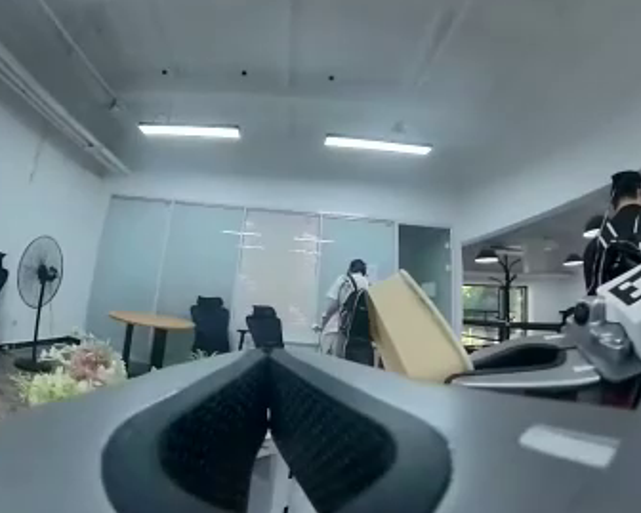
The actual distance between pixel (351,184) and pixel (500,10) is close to three hundred one centimetres.
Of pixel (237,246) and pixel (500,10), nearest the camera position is pixel (500,10).
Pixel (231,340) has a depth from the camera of three hundred eighty-four centimetres.
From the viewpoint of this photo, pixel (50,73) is two hundred sixteen centimetres away.
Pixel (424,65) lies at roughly three hundred centimetres from the camera.
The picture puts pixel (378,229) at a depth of four hundred thirty-eight centimetres.
